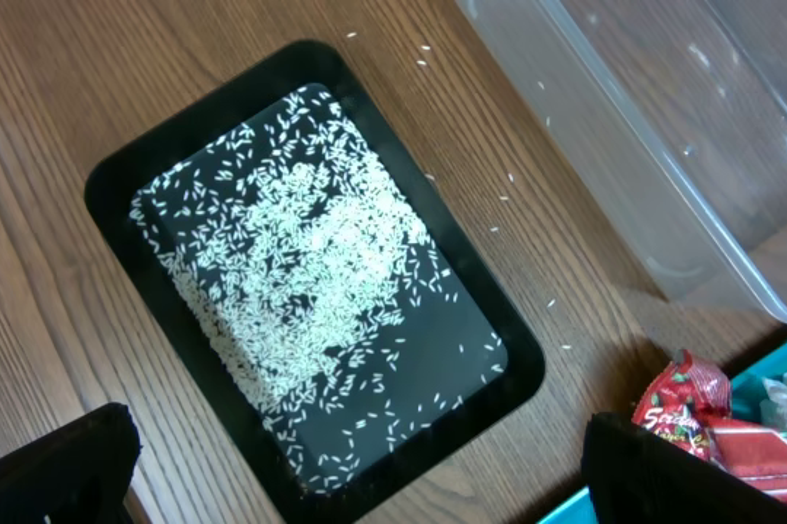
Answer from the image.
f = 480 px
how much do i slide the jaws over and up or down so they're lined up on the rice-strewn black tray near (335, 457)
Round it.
The horizontal and vertical correction to target the rice-strewn black tray near (335, 457) is 2 cm left and 18 cm down.

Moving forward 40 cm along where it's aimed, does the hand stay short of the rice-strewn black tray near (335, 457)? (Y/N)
N

